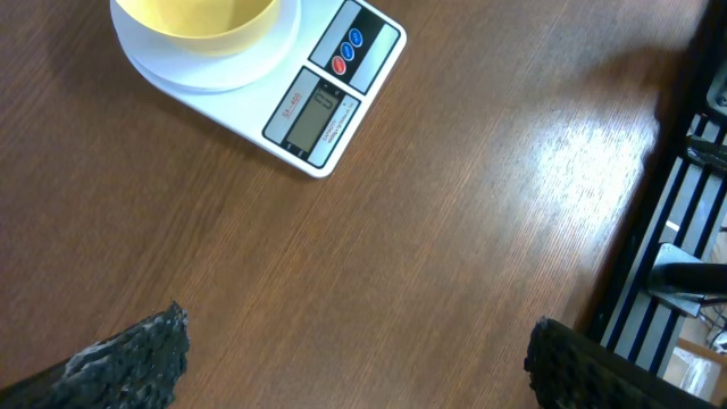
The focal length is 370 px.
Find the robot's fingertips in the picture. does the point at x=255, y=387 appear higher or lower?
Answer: Lower
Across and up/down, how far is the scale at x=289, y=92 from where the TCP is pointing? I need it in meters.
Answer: Left: 0.06 meters and up: 0.02 meters
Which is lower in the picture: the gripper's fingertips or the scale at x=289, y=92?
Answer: The gripper's fingertips
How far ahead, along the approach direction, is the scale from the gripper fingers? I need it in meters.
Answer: 0.23 meters
